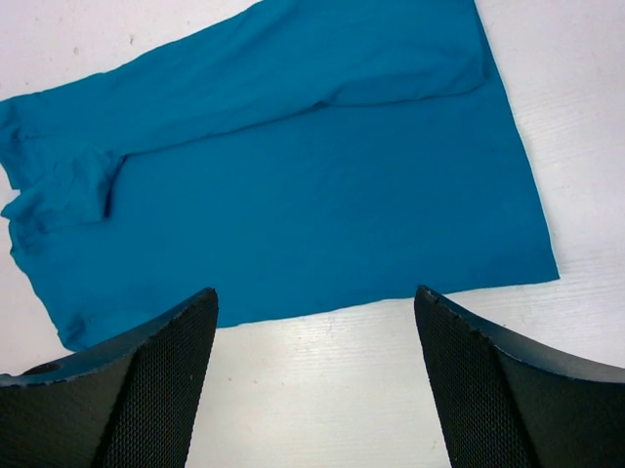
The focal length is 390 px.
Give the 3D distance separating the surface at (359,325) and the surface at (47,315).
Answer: 0.448 m.
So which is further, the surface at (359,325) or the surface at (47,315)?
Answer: The surface at (47,315).
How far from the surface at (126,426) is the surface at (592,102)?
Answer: 0.346 m.
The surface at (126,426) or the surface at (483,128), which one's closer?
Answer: The surface at (126,426).
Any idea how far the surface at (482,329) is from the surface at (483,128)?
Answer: 0.251 m.
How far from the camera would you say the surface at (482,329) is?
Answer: 0.100 m.
